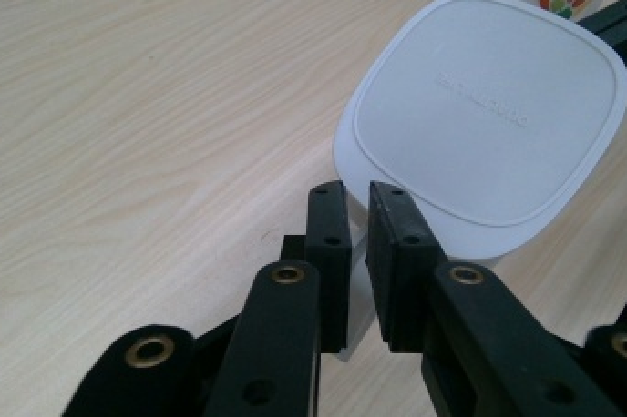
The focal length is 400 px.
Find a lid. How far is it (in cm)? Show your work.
Location: (482, 119)
Edges: (376, 62), (582, 179)
Apparent size = sqrt((582 - 376)^2 + (179 - 62)^2) = 237 px
True size: about 7.8 cm
Depth = focal length * true size / apparent size = 400 * 7.8 / 237 = 13.2 cm
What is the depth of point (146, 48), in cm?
31.6
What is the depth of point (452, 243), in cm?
11.3
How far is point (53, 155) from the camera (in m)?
0.255
